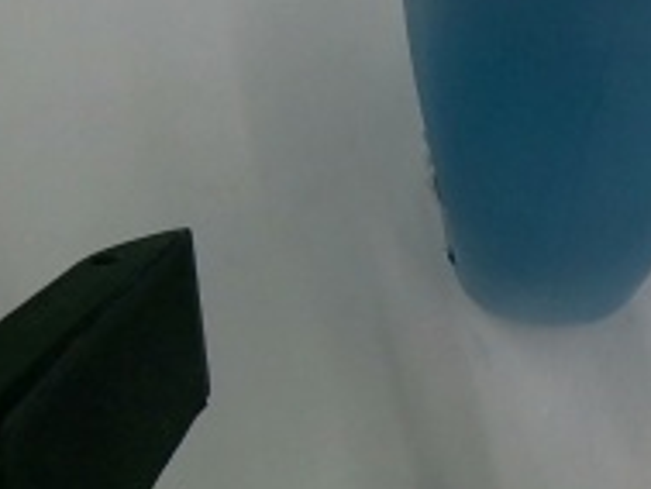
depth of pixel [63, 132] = 21.0 centimeters
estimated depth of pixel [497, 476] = 16.2 centimeters
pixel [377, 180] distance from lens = 18.7 centimeters
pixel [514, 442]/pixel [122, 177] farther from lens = pixel [122, 177]
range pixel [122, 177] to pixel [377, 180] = 6.5 centimeters
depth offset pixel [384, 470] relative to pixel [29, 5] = -5.4 centimeters
